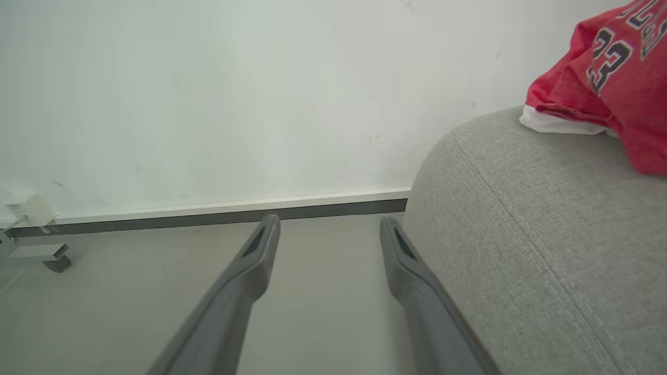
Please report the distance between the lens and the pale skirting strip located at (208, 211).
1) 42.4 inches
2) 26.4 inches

2

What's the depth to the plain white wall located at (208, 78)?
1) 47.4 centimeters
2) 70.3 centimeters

1

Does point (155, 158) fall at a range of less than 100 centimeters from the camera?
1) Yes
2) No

1

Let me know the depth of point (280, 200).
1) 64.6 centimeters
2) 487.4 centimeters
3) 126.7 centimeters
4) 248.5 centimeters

1

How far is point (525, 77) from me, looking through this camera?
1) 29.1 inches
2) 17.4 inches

2

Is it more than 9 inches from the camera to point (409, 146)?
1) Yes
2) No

1

